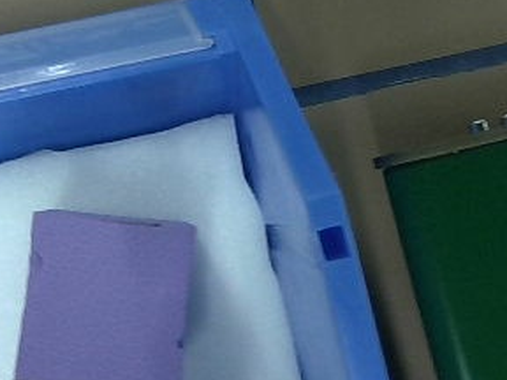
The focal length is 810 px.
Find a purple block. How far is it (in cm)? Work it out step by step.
Location: (104, 301)
Edge pixels: (27, 295), (186, 311)
Apparent size = √((186 − 27)² + (311 − 295)²) = 160 px
True size ≈ 5.7 cm
Depth = focal length × true size / apparent size = 810 × 5.7 / 160 = 28.9 cm
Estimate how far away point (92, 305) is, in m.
0.291
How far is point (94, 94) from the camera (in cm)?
33.0
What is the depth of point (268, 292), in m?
0.355
